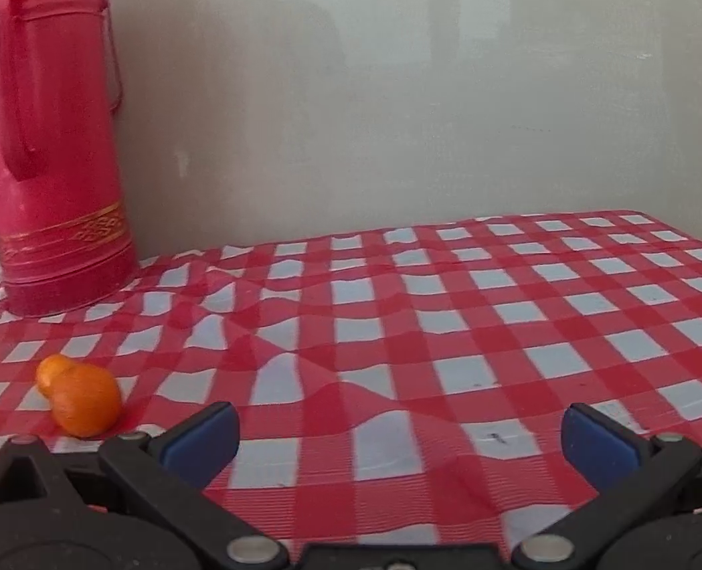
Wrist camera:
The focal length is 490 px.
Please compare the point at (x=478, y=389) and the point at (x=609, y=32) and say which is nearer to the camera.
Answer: The point at (x=478, y=389).
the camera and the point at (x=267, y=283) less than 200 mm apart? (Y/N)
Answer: N.
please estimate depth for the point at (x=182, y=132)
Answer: 507 mm.
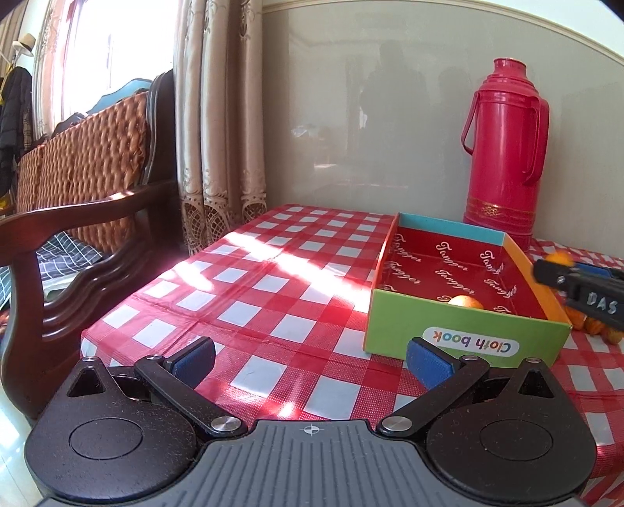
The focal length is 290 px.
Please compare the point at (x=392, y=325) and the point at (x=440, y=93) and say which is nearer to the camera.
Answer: The point at (x=392, y=325).
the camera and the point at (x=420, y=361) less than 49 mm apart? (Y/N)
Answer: N.
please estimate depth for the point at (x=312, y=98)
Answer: 603 mm.
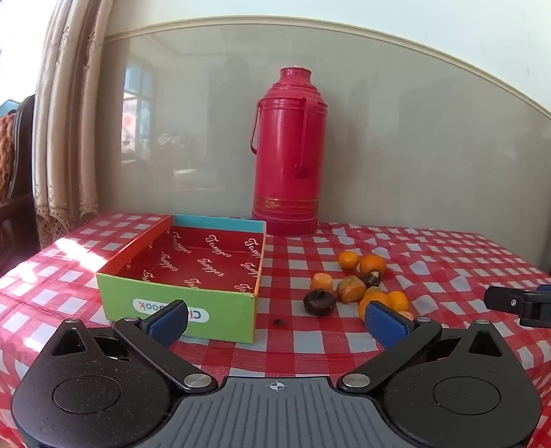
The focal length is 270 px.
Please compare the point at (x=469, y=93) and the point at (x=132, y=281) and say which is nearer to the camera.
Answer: The point at (x=132, y=281).
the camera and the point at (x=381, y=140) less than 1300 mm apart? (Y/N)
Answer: Y.
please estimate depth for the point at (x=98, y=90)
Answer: 611 mm.
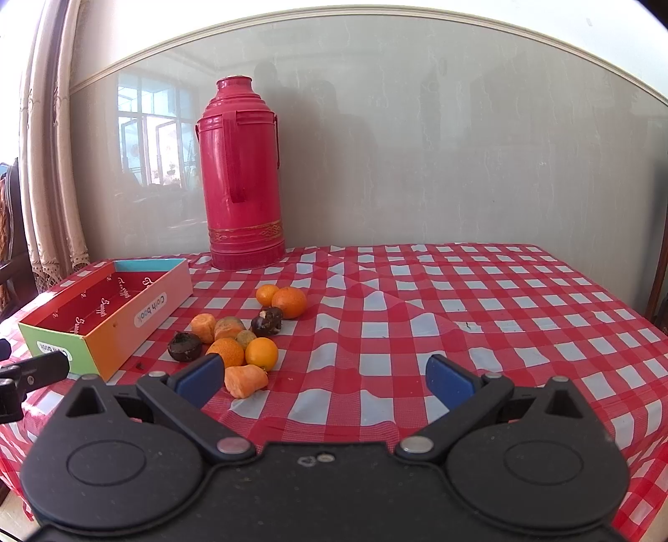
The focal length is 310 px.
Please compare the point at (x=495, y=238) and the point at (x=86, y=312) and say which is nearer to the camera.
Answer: The point at (x=86, y=312).
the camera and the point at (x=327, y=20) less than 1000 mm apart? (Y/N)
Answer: Y.
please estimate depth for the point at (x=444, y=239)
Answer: 663 mm.
